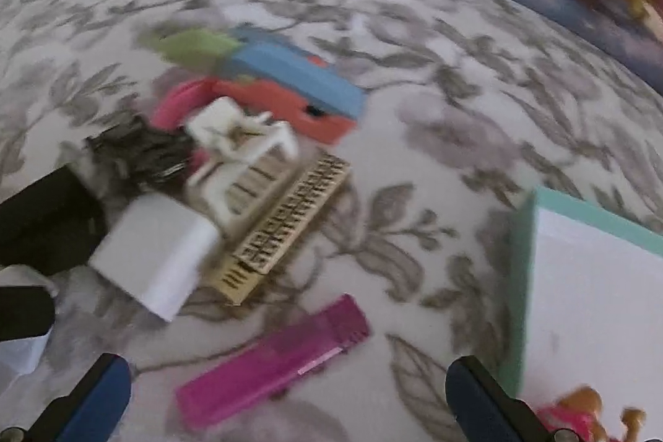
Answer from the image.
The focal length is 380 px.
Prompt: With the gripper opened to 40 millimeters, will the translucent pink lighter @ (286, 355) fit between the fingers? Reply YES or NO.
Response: YES

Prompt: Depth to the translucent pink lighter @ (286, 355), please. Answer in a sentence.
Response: That's 140 millimeters.

